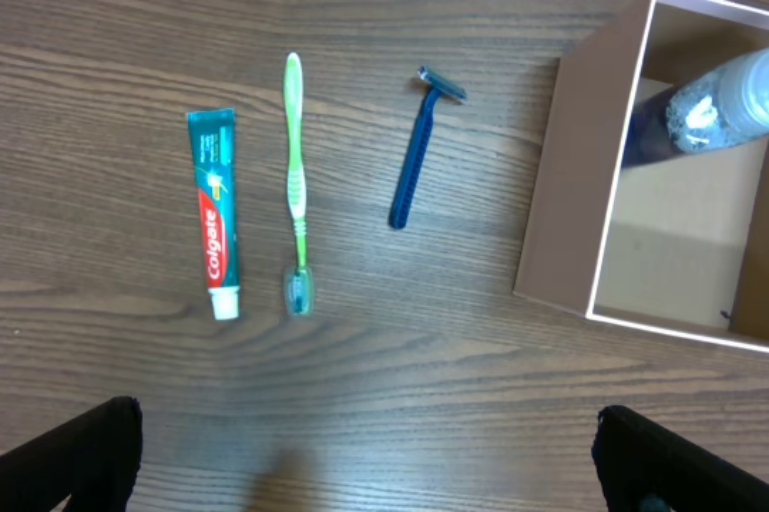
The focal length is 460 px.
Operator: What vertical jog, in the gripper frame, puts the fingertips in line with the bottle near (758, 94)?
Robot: It's 1.7 in up in the gripper's frame.
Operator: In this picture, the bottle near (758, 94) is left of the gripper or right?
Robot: The bottle near (758, 94)? right.
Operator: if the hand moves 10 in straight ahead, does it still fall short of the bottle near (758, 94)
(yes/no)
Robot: No
